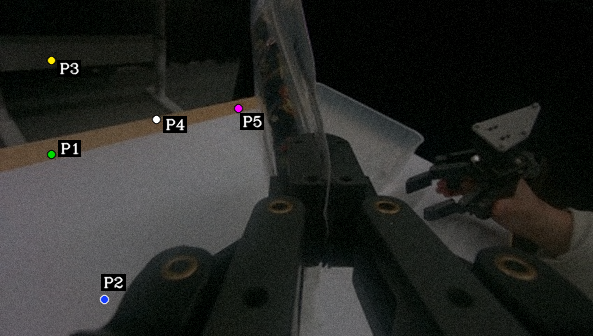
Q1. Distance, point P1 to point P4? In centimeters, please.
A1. 17.1 cm

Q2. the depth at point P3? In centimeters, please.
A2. 140.0 cm

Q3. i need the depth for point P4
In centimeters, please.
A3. 53.2 cm

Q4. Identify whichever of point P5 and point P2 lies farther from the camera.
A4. point P5

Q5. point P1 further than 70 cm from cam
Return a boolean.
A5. false

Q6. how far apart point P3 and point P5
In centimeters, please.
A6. 132.3 cm

